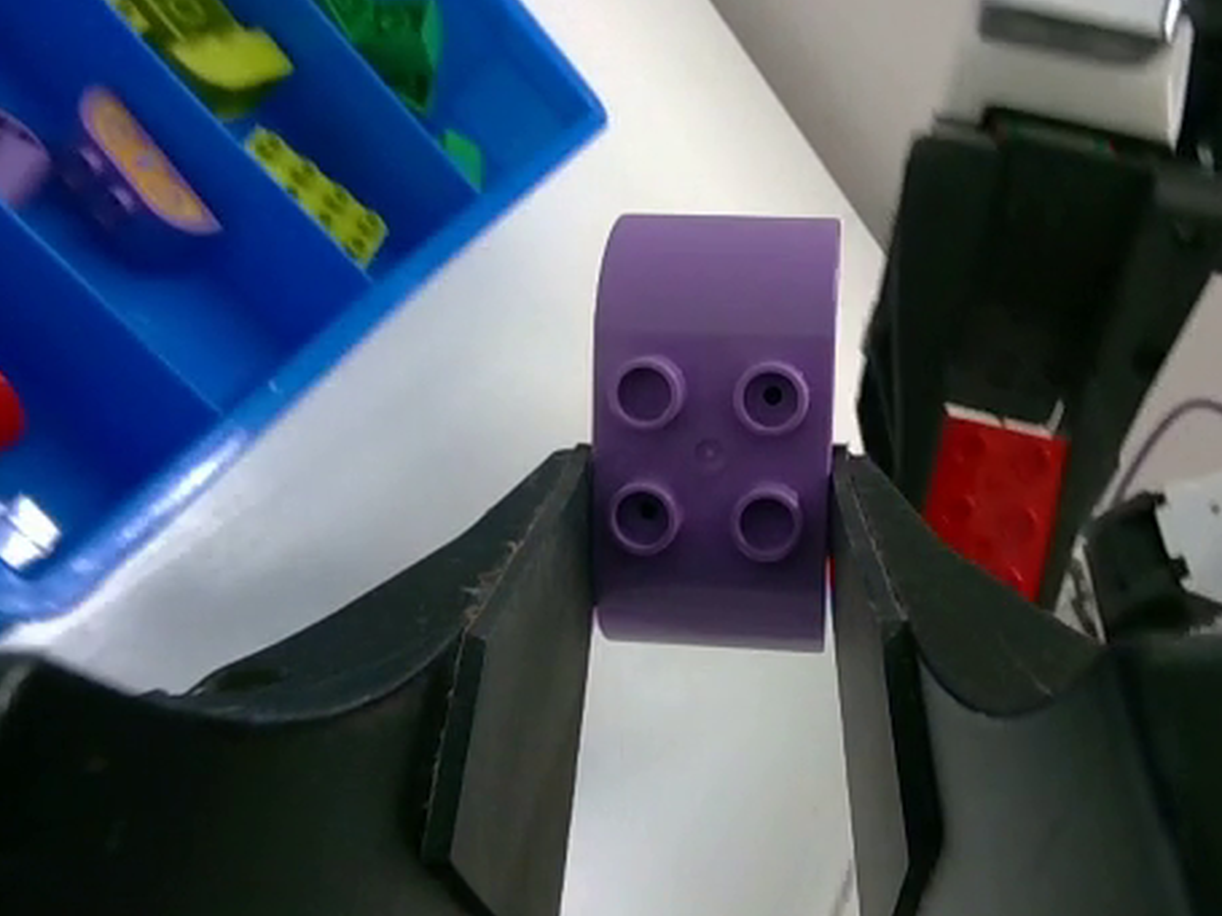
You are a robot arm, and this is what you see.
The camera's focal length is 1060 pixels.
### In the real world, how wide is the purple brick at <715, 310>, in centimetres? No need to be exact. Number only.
3

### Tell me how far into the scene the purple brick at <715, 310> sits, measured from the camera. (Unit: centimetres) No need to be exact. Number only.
14

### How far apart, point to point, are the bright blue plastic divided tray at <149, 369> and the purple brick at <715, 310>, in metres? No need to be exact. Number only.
0.24

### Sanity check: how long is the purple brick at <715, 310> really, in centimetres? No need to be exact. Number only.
6

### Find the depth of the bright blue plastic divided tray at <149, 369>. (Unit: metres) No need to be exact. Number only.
0.31

